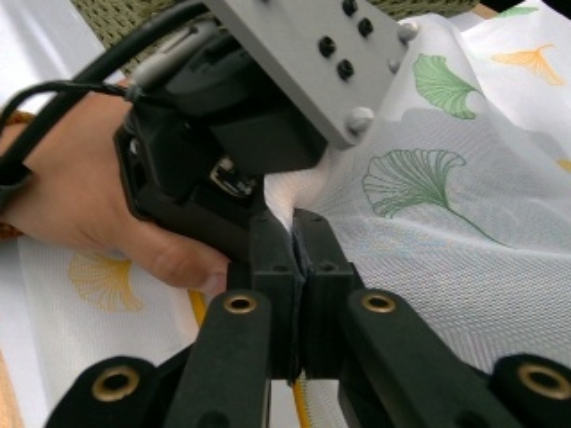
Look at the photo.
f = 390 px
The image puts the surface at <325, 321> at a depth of 3 inches.
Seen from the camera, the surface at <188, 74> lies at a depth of 5 inches.
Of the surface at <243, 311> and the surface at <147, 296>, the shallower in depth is the surface at <243, 311>.
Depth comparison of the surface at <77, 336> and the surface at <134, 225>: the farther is the surface at <77, 336>.
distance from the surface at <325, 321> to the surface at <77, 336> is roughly 6 inches
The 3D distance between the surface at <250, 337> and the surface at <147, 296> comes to 6 inches.
